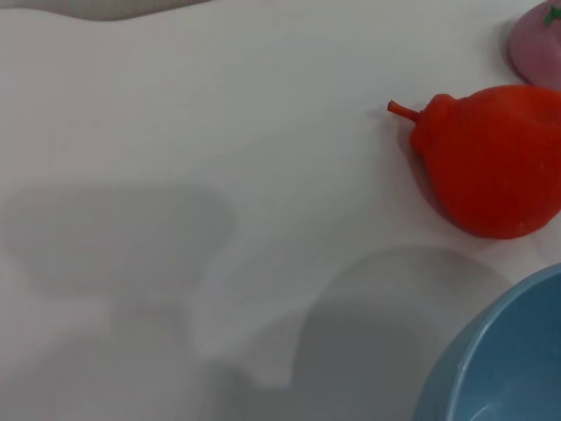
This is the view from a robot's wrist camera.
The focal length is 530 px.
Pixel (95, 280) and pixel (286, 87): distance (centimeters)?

roughly 15.3 centimeters

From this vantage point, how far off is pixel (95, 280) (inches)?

roughly 9.6 inches

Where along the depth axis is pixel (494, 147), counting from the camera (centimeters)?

roughly 26.1 centimeters

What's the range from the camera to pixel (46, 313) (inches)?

roughly 9.1 inches

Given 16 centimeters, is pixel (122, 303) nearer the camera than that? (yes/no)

no

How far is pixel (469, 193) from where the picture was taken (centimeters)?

roughly 27.0 centimeters

